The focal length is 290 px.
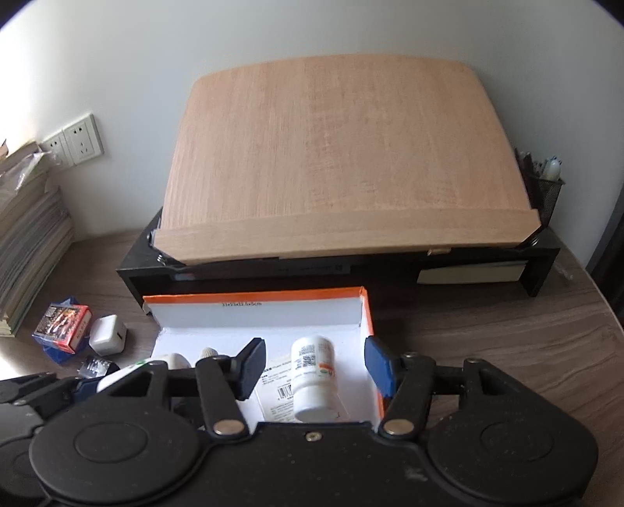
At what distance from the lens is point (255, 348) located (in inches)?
4.77

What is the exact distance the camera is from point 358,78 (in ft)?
0.939

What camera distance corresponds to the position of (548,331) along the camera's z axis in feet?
0.787

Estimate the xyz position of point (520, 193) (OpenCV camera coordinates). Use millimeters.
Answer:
(217, -84, 241)

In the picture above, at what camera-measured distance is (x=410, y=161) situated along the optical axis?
25.7 centimetres

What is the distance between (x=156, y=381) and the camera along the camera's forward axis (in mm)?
74

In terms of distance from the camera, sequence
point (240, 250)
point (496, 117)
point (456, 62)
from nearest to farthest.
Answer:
point (240, 250) → point (496, 117) → point (456, 62)

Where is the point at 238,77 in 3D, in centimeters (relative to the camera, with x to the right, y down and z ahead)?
(-9.8, -25.3, 30.4)

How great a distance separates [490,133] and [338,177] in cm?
19.0

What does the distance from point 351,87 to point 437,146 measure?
0.397 feet

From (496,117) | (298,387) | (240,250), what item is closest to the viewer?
(298,387)

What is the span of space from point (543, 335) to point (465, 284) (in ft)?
0.374

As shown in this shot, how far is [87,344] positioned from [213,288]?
0.194m

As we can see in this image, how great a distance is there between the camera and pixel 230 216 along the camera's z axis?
260 millimetres

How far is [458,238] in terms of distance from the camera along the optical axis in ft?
0.728

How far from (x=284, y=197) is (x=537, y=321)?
0.303 m

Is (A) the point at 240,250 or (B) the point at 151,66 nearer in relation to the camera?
(A) the point at 240,250

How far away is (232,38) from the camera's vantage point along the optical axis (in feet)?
0.925

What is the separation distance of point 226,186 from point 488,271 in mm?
296

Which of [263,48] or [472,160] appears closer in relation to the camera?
[472,160]

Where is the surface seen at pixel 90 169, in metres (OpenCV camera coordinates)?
(-0.417, -0.194, 0.398)

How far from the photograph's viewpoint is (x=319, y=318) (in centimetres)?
27.4

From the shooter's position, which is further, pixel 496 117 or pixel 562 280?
pixel 562 280
